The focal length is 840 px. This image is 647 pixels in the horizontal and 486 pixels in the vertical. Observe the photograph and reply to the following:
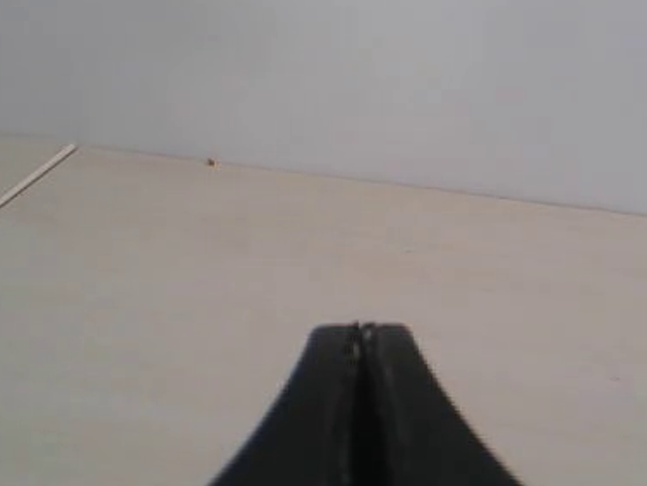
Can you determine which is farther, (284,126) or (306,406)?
(284,126)

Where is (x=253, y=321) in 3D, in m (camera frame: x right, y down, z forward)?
(-0.043, 0.048, 0.529)

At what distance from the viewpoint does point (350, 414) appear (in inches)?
3.66

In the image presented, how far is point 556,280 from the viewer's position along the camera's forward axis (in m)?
0.587

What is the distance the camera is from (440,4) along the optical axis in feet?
1.993

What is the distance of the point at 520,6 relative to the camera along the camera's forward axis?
1.961ft

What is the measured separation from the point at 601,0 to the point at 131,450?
0.429m

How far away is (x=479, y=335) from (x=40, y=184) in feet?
1.240

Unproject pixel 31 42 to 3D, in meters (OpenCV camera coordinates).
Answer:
(-0.237, -0.164, 0.689)

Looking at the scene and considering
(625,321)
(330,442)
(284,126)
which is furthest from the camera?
(284,126)

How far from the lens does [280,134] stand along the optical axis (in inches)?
27.54

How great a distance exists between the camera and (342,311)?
1.778ft

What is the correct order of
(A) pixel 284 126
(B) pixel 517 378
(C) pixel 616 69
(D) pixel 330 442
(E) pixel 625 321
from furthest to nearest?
(A) pixel 284 126, (C) pixel 616 69, (E) pixel 625 321, (B) pixel 517 378, (D) pixel 330 442

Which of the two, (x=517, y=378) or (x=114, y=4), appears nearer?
(x=517, y=378)

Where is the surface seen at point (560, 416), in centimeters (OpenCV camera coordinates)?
(12.8, 9.3, 46.3)

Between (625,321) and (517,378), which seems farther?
(625,321)

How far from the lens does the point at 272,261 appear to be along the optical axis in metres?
0.594

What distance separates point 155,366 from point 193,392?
32 millimetres

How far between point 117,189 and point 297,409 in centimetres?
61.8

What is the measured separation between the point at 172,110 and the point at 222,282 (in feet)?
0.663

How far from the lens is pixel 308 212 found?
0.662 m

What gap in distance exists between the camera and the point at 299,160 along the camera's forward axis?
71.1 centimetres

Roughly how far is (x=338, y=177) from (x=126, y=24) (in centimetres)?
21.3
